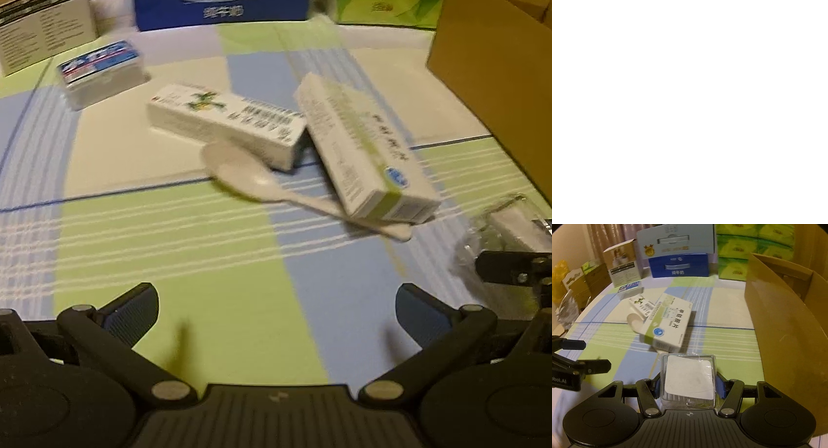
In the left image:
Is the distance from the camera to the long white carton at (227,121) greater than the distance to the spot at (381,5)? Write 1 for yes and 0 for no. 0
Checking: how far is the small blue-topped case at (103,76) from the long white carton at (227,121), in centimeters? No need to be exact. approximately 15 cm
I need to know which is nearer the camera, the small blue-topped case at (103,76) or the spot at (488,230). the spot at (488,230)
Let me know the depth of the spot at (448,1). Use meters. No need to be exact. approximately 0.31 m
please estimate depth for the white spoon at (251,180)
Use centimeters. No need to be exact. approximately 26 cm
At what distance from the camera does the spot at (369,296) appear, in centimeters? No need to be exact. approximately 21 cm
